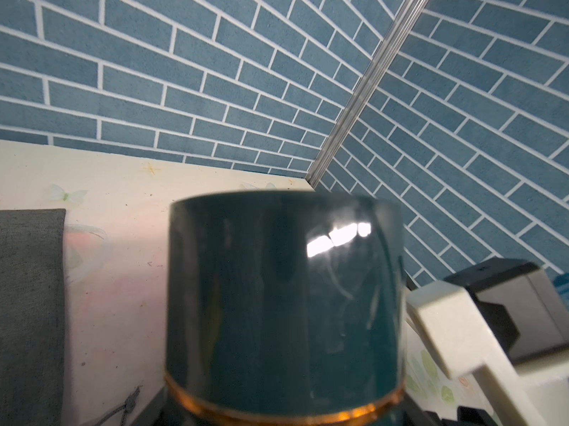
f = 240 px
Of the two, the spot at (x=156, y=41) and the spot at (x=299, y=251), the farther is the spot at (x=156, y=41).
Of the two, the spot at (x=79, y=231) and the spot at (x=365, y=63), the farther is the spot at (x=365, y=63).
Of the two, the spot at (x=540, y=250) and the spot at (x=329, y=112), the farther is the spot at (x=329, y=112).
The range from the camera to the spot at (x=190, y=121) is nineteen inches.
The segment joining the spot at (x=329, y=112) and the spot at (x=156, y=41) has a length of eighteen inches.
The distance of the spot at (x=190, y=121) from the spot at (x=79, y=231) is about eleven inches.
